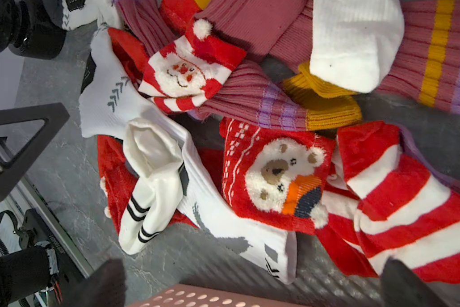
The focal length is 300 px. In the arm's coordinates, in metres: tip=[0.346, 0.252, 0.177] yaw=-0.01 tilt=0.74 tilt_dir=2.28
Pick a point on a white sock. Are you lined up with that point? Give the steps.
White sock: pixel (359, 25)
Going straight down, the gripper lands at: (356, 194)
Error right in the picture: about 0.009 m
Error up in the picture: about 0.112 m
Picture right, in the arm's axes = (cos(yaw), sin(yaw)) = (cos(-0.01), sin(-0.01)) = (1.000, -0.010)
Picture up, in the arm's axes = (-sin(yaw), cos(yaw)) = (0.010, 1.000)
Move = error right * picture right + error up * picture up = 0.009 * (1.000, -0.010) + 0.112 * (0.010, 1.000) = (0.010, 0.112) m
New position = tip + move = (0.346, 0.252) + (0.010, 0.112) = (0.356, 0.364) m
Distance to move = sqrt(0.010^2 + 0.112^2) = 0.112 m
Lined up (within 0.02 m)? 0.112 >= 0.02, so no
